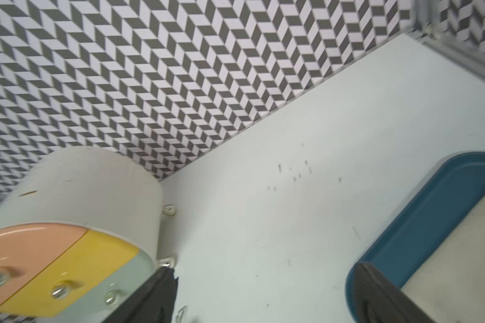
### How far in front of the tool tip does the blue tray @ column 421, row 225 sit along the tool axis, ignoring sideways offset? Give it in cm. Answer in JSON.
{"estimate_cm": 10.2}

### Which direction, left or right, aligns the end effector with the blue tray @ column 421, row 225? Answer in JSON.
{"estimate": "right"}

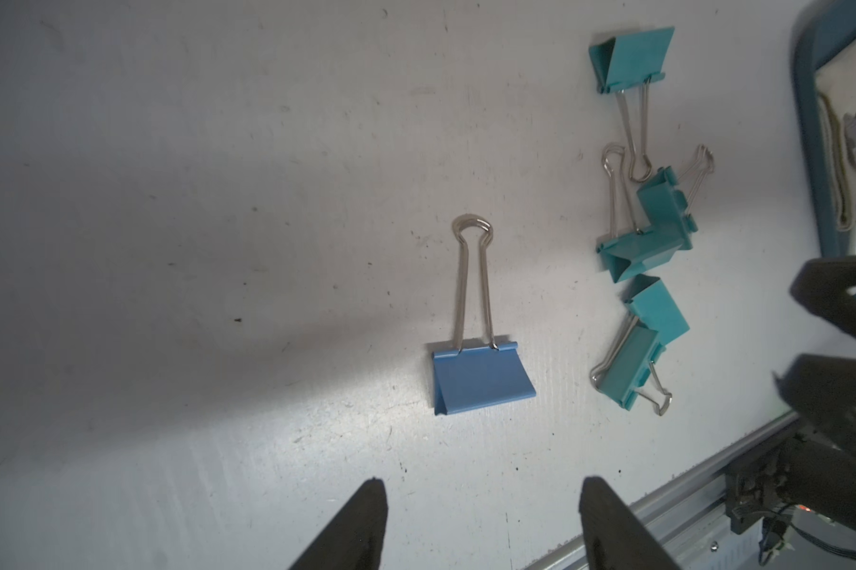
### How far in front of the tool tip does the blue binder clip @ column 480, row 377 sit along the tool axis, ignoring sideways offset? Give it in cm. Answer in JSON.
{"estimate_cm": 7.6}

